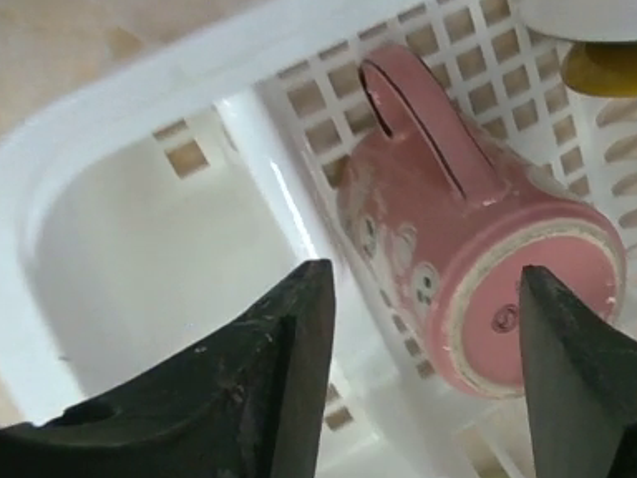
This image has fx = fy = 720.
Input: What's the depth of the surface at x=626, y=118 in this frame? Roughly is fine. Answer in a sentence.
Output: The picture puts the surface at x=626, y=118 at a depth of 38 cm.
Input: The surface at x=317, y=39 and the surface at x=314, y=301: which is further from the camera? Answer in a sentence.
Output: From the camera's viewpoint, the farther of the surface at x=317, y=39 and the surface at x=314, y=301 is the surface at x=317, y=39.
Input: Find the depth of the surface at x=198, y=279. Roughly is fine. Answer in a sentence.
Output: Measured from the camera, the surface at x=198, y=279 is 36 cm away.
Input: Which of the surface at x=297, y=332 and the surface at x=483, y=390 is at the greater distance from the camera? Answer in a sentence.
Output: Given the surface at x=297, y=332 and the surface at x=483, y=390, the farther one from the lens is the surface at x=483, y=390.
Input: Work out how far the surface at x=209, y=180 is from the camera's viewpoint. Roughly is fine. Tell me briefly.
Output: The scene depth at the surface at x=209, y=180 is 34 cm.
